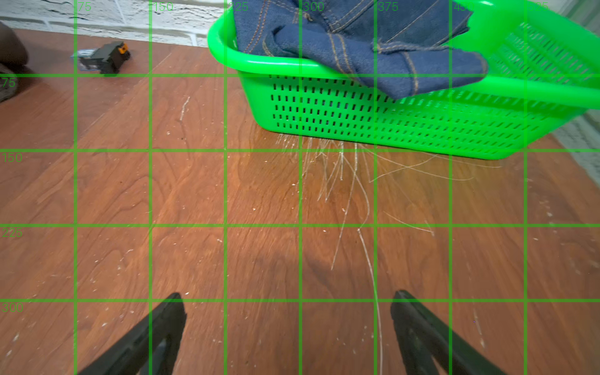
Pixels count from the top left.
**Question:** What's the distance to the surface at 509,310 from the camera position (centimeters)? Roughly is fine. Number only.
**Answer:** 15

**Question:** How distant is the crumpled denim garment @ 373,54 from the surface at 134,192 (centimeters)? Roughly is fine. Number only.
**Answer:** 24

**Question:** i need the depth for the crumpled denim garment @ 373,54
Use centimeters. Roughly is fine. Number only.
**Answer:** 15

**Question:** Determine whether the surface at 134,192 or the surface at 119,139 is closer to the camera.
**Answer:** surface at 134,192

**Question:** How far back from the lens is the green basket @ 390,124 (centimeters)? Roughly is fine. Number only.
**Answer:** 21

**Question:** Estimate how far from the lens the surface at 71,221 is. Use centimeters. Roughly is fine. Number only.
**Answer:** 19

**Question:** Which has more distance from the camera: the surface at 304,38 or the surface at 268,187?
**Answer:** surface at 268,187

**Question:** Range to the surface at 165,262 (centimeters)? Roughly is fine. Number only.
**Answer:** 17

